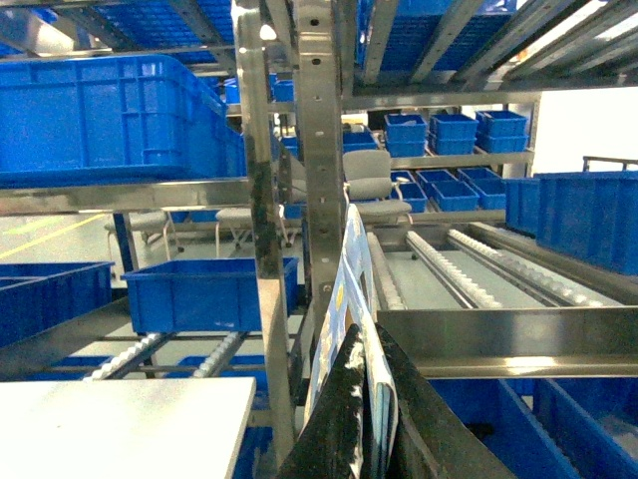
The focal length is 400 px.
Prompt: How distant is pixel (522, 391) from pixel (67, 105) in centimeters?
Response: 132.2

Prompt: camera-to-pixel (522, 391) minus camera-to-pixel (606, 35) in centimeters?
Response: 28.7

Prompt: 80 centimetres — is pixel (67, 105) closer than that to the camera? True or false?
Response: true

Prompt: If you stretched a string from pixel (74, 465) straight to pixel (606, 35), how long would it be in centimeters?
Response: 131.9

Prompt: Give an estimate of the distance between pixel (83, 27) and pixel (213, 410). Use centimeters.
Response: 85.3

